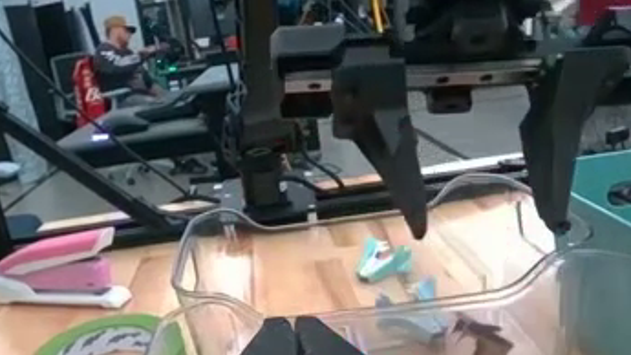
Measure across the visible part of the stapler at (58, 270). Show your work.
Real size ≈ 7.2 cm
Opposite edges: (58, 236), (58, 304)
Size in pixels = 304 - 236 = 68 px
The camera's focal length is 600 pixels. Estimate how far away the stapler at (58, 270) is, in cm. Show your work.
Distance = focal length * real size / size in pixels = 600 * 7.2 / 68 = 63.5 cm
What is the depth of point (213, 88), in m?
1.199
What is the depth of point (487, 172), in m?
0.793
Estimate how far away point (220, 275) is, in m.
0.643
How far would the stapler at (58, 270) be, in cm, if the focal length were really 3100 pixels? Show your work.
Distance = focal length * real size / size in pixels = 3100 * 7.2 / 68 = 328.2 cm
